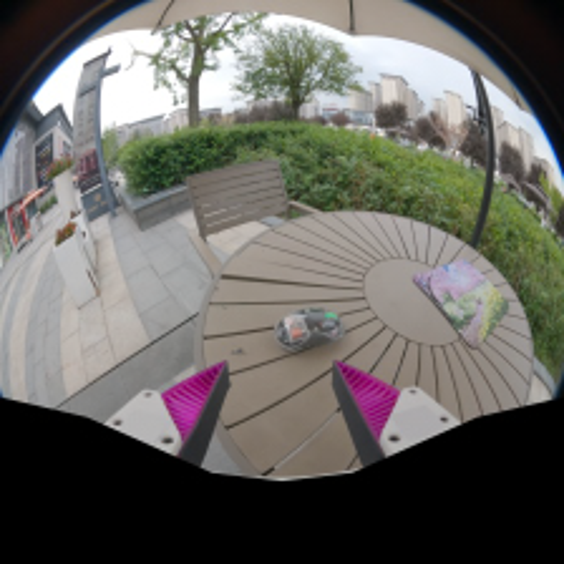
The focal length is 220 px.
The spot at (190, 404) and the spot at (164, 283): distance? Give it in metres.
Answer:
1.85 m
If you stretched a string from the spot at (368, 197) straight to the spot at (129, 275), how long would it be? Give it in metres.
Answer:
2.41 m
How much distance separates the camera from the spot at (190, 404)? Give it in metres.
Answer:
0.09 m
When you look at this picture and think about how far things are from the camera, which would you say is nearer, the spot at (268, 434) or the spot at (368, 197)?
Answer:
the spot at (268, 434)
